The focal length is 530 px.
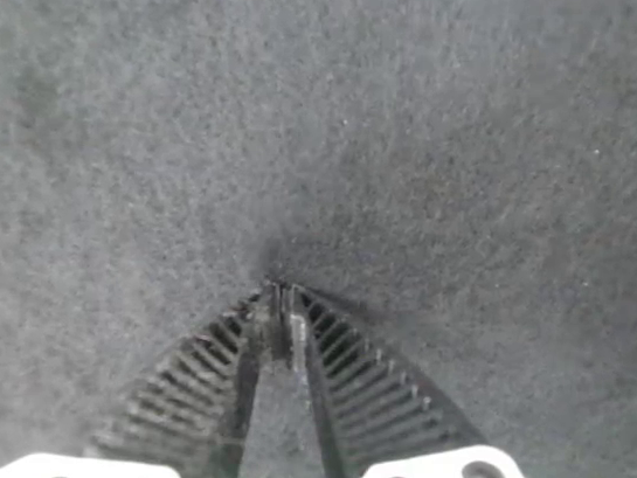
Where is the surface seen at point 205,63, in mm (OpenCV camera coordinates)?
(-22, -34, 103)

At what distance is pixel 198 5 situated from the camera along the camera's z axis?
0.327 ft

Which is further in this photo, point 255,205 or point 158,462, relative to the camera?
point 255,205

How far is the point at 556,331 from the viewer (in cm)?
11.7

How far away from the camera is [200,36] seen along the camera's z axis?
101 millimetres

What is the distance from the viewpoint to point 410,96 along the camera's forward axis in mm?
103

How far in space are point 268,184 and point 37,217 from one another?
1.98 inches

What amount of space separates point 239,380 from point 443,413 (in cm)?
3.6

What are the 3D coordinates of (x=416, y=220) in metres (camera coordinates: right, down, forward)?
(0.020, -0.004, 0.111)

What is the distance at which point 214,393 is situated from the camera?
91mm

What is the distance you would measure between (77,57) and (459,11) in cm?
7.4

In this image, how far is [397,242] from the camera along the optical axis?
0.369ft

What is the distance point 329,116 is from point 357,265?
0.032m

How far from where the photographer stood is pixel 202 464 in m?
0.078

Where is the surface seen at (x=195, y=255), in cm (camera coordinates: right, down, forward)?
(-2.7, 0.4, 11.5)

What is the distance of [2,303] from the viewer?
0.121 m

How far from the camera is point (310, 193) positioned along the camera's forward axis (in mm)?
110

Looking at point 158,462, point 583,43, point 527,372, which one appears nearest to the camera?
point 158,462

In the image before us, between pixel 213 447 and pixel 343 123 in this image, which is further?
pixel 343 123

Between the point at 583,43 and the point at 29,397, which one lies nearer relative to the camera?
the point at 583,43

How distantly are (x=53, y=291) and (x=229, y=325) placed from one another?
0.143 ft

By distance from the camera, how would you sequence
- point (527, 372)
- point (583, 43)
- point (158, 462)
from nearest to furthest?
point (158, 462) < point (583, 43) < point (527, 372)

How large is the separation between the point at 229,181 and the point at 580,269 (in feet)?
0.248
